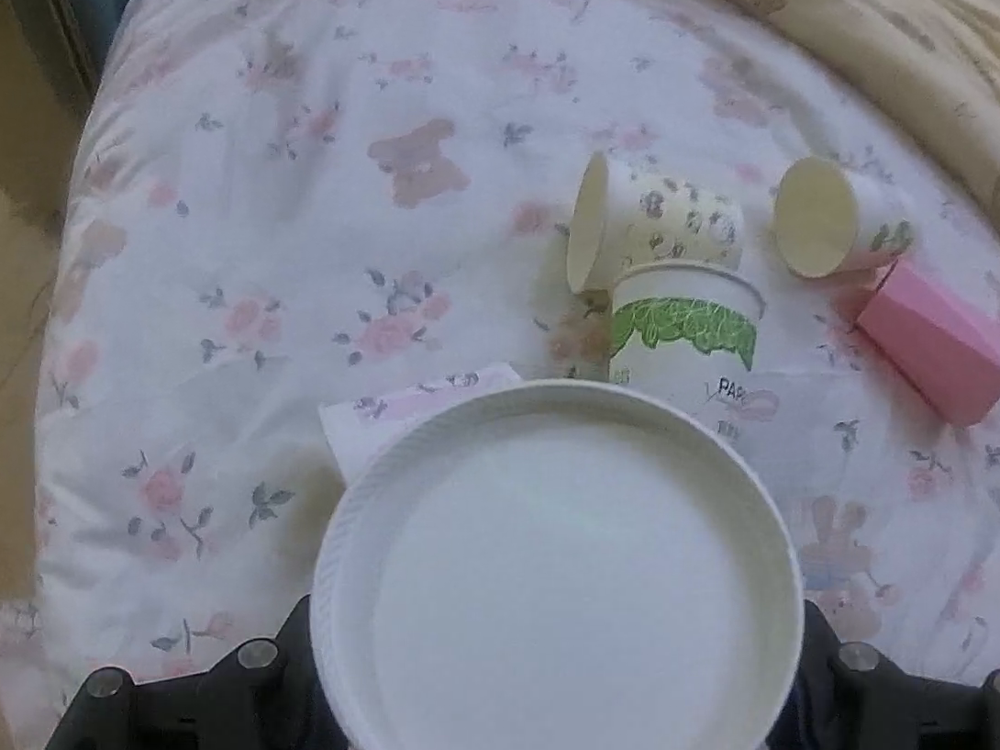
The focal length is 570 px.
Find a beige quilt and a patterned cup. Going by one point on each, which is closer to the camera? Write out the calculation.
Beige quilt: at (938, 10), depth ≈ 39.5 cm
Patterned cup: at (683, 325), depth ≈ 21.1 cm
Depths: 21.1 < 39.5
Closer to the camera: patterned cup
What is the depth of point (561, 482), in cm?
7.7
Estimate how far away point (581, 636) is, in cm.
6.8
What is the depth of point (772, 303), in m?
0.296
